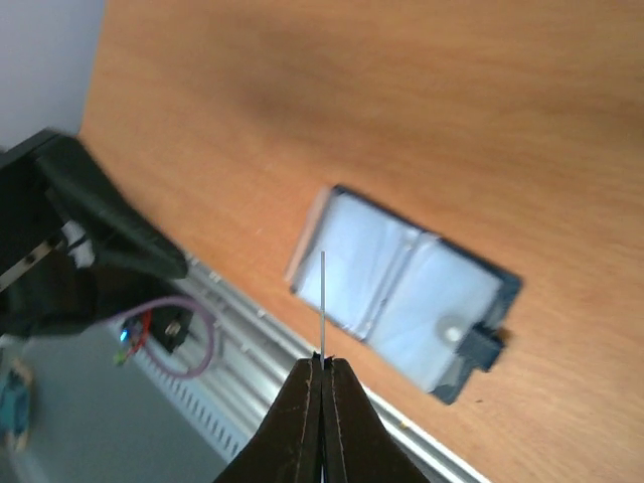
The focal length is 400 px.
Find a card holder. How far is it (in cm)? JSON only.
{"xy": [424, 301], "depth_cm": 27.8}
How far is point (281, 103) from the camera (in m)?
0.360
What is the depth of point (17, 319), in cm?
34.7
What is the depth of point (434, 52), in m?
0.281
